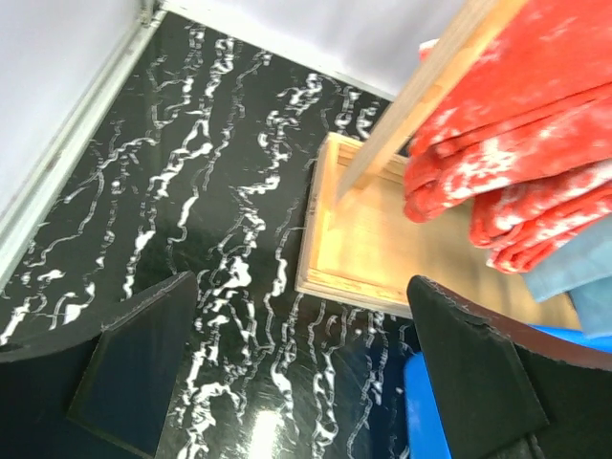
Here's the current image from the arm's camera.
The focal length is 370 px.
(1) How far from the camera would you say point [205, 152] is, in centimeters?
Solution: ~53.4 centimeters
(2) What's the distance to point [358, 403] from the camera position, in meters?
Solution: ~0.460 meters
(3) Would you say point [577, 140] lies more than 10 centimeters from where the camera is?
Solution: yes
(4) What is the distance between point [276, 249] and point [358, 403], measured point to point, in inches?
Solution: ~8.7 inches
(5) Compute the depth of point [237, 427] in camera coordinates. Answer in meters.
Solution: ~0.409 meters
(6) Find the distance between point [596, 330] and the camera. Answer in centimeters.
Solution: ~37.3 centimeters
